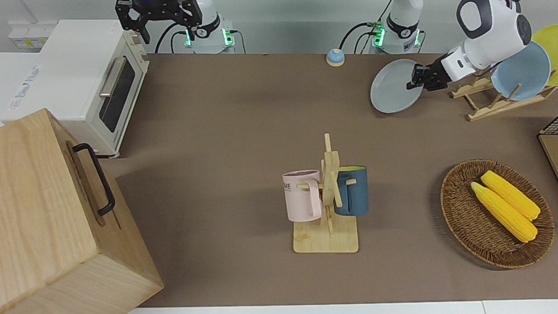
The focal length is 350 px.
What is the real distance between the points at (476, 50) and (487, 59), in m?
0.032
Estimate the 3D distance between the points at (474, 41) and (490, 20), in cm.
6.0
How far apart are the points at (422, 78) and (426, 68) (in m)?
0.044
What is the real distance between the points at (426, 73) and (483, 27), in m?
0.201
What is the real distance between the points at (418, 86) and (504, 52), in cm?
27.8
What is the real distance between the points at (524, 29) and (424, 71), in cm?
26.1
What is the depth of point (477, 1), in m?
0.821
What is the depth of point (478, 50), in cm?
84.7
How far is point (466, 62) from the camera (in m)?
0.874
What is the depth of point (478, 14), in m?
0.818
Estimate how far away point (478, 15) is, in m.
0.818
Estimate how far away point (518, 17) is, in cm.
78.2
